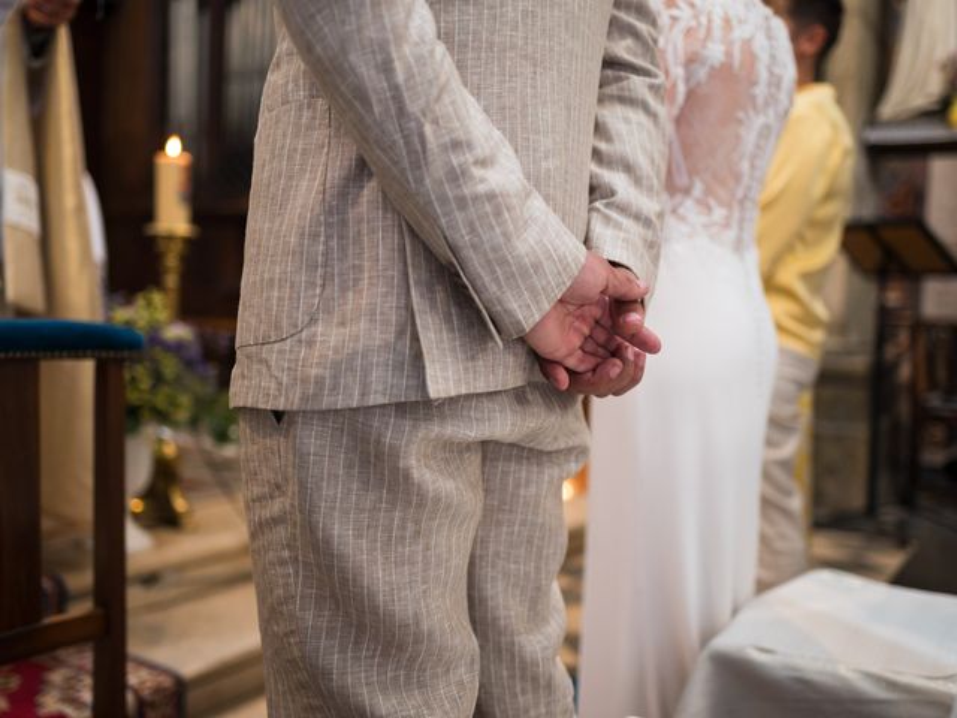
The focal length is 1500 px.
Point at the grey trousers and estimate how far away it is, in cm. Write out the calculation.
Position in the image: (785, 473)
Edge pixels: (773, 587), (794, 353)
Size in the image = √((794 - 773)² + (587 - 353)²) = 235 px
Actual size ≈ 50.0 cm
Depth = focal length · actual size / size in the image = 1500 · 50.0 / 235 = 319.1 cm
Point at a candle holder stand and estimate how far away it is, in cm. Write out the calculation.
Position in the image: (168, 450)
Edge pixels: (162, 525), (174, 226)
Size in the image = √((174 - 162)² + (525 - 226)²) = 299 px
Actual size ≈ 67.8 cm
Depth = focal length · actual size / size in the image = 1500 · 67.8 / 299 = 340.1 cm
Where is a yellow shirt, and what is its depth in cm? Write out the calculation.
Position in the image: (806, 214)
Edge pixels: (791, 349), (818, 83)
Size in the image = √((818 - 791)² + (349 - 83)²) = 267 px
Actual size ≈ 56.1 cm
Depth = focal length · actual size / size in the image = 1500 · 56.1 / 267 = 315.2 cm
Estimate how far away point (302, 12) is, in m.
1.77
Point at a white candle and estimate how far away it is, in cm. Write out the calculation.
Position in the image: (172, 184)
Edge pixels: (172, 225), (174, 135)
Size in the image = √((174 - 172)² + (225 - 135)²) = 90 px
Actual size ≈ 19.4 cm
Depth = focal length · actual size / size in the image = 1500 · 19.4 / 90 = 323.3 cm
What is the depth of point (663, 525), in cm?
237.0
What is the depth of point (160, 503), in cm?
340.8
